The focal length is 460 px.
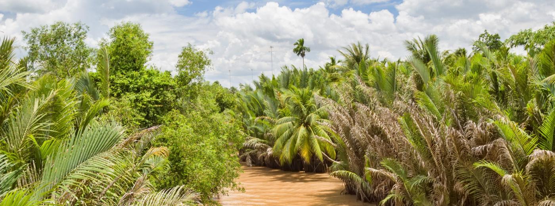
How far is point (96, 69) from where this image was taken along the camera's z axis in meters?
23.1

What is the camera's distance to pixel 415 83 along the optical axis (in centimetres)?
1475

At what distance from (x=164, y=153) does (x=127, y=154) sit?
6.82ft

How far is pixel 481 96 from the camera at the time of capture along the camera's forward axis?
1061 cm

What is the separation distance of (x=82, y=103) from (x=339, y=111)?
405 inches

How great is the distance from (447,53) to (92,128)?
31236mm

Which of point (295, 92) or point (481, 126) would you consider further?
point (295, 92)

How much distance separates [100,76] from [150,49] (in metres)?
5.49

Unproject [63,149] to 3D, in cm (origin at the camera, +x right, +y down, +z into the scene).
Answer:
(-226, 49, 489)

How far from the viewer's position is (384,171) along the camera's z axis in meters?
12.5

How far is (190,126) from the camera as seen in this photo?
46.3 feet

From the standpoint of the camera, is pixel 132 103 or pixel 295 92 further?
pixel 295 92

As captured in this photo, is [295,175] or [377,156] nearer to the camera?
[377,156]

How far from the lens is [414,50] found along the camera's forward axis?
21.4 metres

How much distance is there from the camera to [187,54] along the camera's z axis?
24.0 metres

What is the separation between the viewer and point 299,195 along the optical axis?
19.4 m

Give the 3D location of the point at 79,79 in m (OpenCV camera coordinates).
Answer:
(-5.98, -0.70, 14.04)

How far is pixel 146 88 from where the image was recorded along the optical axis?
20.4m

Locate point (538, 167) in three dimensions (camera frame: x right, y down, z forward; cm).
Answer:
(530, 131, 945)

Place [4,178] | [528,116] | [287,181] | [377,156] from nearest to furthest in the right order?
[4,178] < [528,116] < [377,156] < [287,181]

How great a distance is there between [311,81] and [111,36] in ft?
46.5

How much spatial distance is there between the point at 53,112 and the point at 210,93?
76.5ft

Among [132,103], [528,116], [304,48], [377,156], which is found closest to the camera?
[528,116]
